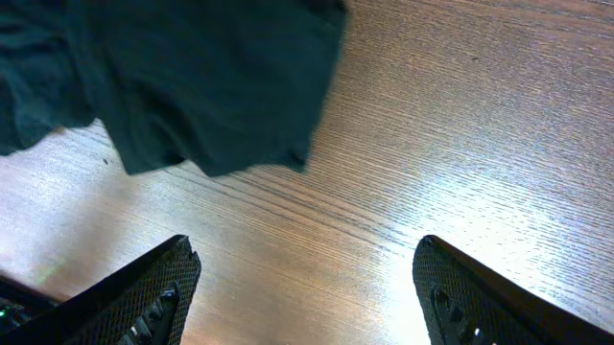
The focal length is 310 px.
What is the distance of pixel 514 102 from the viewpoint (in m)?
0.17

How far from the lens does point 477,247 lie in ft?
0.73

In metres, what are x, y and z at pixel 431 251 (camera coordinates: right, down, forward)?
(0.035, 0.022, 0.086)

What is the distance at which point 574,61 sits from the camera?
0.16m

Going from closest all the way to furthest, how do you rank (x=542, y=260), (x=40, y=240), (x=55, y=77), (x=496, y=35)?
(x=496, y=35) < (x=542, y=260) < (x=55, y=77) < (x=40, y=240)

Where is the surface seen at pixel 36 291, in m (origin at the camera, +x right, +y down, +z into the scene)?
(-0.409, 0.185, 0.472)

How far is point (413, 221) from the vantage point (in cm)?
22.8

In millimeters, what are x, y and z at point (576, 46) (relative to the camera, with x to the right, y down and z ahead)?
(137, -63, 155)

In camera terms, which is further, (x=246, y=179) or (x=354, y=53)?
(x=246, y=179)

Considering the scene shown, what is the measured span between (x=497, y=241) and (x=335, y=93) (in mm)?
153

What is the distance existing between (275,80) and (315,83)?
25 millimetres

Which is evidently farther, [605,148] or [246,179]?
[246,179]

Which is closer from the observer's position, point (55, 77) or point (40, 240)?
point (55, 77)

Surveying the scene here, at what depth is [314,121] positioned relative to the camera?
21.3 cm

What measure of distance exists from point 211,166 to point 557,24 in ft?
0.76

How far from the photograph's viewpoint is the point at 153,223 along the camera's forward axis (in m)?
0.32

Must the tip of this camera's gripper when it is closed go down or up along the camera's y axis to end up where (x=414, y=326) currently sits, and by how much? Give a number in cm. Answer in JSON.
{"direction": "down", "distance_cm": 10.4}

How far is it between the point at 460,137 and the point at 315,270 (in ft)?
0.55

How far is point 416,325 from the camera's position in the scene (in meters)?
0.28

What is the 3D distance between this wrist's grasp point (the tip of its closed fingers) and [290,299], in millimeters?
233

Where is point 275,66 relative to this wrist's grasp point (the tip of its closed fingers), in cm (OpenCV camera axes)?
(-1.8, -10.0, 10.0)

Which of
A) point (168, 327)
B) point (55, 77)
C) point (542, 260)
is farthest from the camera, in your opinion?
point (55, 77)

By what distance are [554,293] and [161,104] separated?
31.5cm

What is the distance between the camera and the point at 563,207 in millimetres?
193

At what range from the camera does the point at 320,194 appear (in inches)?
9.47

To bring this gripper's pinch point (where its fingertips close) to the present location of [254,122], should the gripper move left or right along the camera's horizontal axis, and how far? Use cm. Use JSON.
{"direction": "left", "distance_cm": 3.4}

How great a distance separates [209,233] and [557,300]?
286 mm
